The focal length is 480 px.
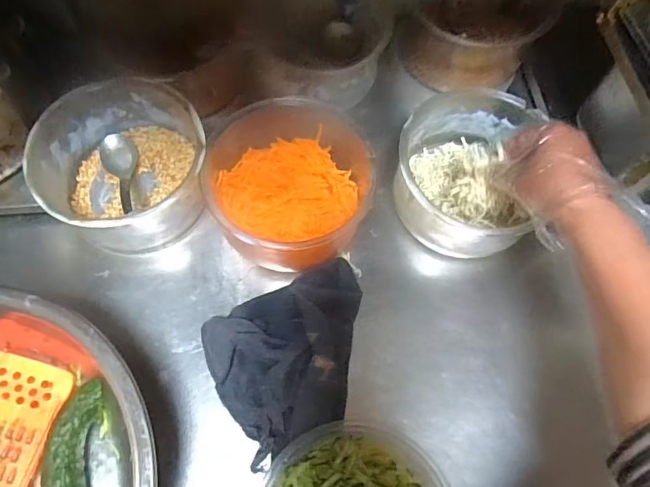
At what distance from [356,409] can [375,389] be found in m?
0.029

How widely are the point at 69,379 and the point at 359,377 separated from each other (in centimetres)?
29.0

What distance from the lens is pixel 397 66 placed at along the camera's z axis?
0.640 m

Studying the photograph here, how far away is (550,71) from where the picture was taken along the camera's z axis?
651 mm

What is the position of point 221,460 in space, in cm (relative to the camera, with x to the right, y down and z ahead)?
(-10.1, 21.0, 45.9)

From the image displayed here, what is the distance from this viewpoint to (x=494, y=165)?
491 millimetres

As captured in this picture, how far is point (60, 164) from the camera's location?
511 mm

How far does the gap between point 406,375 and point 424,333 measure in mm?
51

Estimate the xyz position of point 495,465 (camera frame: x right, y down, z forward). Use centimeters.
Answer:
(16.5, 21.6, 47.4)

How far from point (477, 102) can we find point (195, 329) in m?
0.403

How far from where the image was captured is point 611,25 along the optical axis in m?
0.500

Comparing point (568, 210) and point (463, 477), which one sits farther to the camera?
point (463, 477)

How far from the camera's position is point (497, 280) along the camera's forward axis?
22.09 inches

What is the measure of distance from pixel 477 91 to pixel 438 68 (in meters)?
0.117

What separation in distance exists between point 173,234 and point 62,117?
0.558 ft

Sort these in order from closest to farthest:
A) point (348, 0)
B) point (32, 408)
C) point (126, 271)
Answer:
point (32, 408), point (126, 271), point (348, 0)

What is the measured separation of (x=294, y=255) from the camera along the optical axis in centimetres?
53.1

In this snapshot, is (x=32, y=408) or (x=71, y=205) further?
(x=71, y=205)

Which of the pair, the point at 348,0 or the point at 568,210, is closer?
the point at 568,210

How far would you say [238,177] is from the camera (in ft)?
1.759

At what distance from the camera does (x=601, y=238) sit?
1.213 feet

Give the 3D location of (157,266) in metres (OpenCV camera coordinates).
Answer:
(-0.188, 0.026, 0.530)

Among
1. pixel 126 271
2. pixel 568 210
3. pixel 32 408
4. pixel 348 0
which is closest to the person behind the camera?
pixel 568 210
